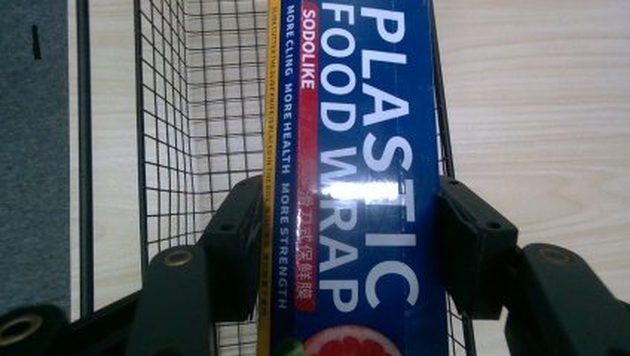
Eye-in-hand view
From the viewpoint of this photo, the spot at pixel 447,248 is 75mm away.
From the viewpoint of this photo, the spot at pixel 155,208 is 219mm away.
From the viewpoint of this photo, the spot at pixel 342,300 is 70mm away.
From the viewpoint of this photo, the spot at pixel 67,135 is 836mm away.
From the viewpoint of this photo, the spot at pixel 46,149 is 829mm away.
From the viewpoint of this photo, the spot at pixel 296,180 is 74mm away.
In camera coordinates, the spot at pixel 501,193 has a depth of 235mm.
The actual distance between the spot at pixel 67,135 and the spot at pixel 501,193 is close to 995mm.
